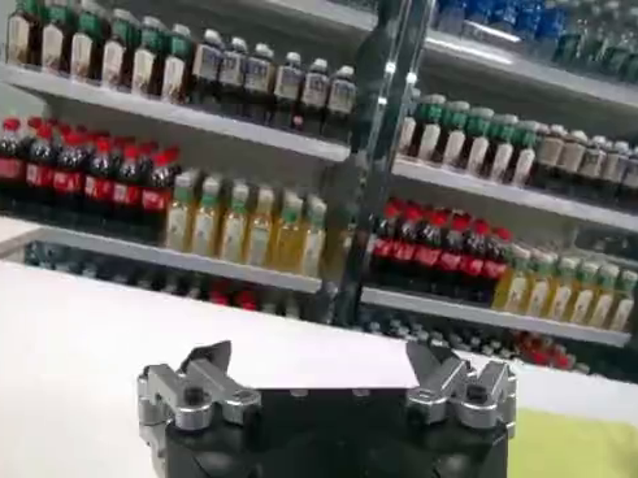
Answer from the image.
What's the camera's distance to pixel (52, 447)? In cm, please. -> 29.8
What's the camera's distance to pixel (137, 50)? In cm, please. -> 105.5
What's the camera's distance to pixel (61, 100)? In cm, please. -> 129.4
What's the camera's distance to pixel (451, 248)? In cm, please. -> 125.8
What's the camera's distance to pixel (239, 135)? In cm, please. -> 106.9
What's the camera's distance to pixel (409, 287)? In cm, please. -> 125.1
